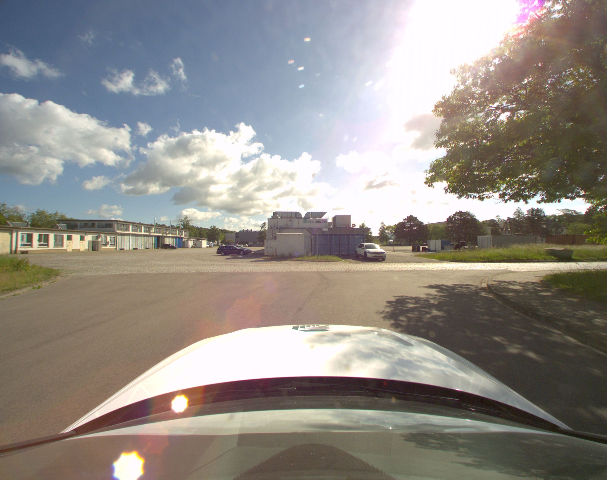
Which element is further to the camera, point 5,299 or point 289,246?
point 289,246

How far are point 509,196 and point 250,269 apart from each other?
504 inches

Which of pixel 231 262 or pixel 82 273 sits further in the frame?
pixel 231 262

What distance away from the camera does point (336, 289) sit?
7.25 meters

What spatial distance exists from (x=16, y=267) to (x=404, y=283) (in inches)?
799

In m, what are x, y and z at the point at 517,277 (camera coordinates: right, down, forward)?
(8.92, 1.65, 9.67)

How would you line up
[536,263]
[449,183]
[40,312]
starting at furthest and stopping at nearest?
[536,263], [449,183], [40,312]

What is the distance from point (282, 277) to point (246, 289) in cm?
292

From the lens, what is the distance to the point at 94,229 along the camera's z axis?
5490 cm

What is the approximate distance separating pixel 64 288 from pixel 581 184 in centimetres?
1652

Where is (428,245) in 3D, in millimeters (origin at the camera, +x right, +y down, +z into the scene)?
(20017, 1204, 37562)

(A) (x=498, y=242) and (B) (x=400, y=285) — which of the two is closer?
(B) (x=400, y=285)

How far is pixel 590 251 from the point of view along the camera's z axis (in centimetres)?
2195

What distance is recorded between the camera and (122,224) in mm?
58189

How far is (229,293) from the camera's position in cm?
689

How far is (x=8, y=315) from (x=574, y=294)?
13.7 metres

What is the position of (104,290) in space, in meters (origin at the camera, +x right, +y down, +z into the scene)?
(-7.02, 1.76, 7.84)

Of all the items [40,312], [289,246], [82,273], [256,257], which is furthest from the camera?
[256,257]

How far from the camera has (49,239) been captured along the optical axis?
40.2 meters

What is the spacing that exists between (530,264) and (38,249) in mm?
65359

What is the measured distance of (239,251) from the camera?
33.8 meters

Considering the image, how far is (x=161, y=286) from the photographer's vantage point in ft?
27.6

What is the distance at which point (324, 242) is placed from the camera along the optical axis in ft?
86.3
